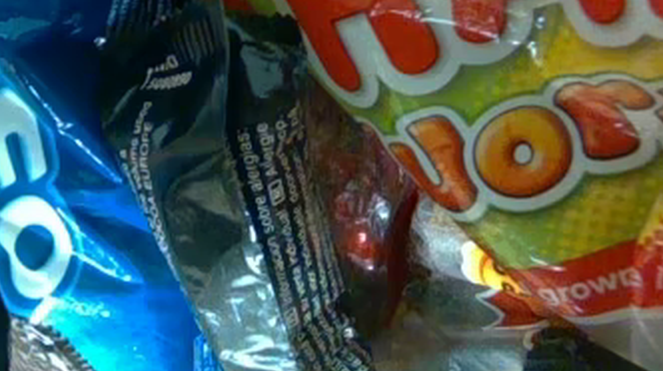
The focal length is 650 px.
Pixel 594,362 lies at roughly 90 millimeters from the camera.
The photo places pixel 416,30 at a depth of 79 millimeters.
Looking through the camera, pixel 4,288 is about 96 millimeters away.
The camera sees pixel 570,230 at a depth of 88 millimeters.
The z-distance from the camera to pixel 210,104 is 82 millimeters.
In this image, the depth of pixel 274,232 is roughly 88 millimeters.
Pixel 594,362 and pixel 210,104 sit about 58 millimeters from each other.
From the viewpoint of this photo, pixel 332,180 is 101 millimeters away.
